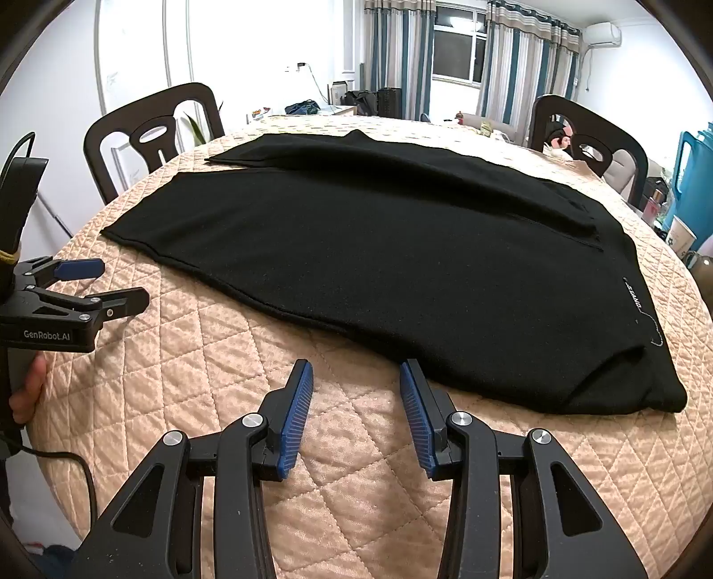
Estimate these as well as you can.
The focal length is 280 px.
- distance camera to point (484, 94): 280 cm
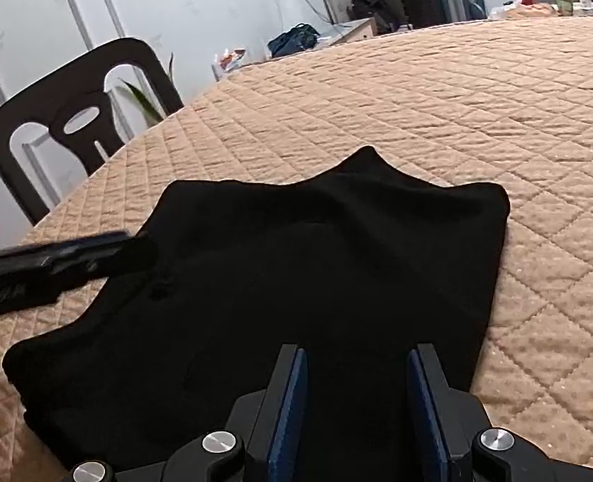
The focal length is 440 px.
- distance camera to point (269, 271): 18 cm
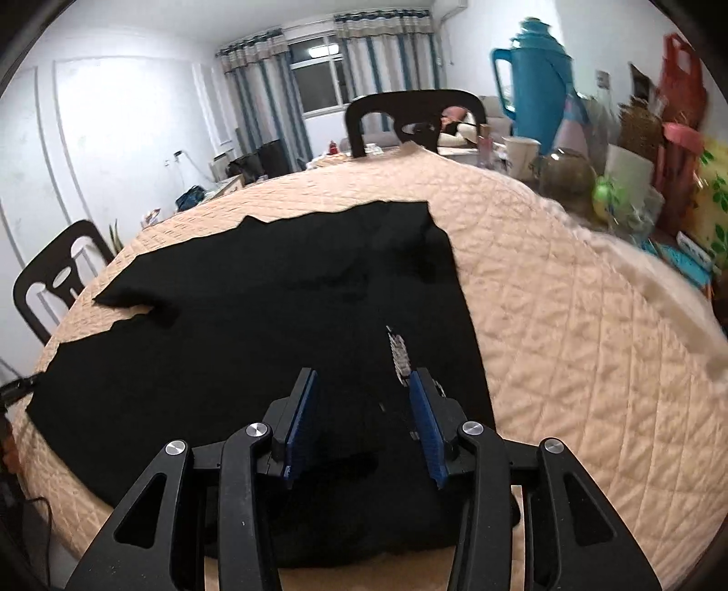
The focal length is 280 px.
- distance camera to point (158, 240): 52 cm
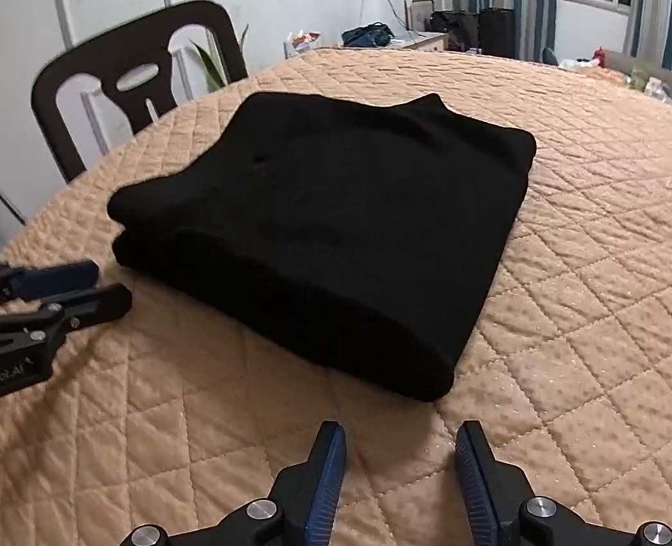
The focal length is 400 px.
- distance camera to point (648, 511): 8 cm
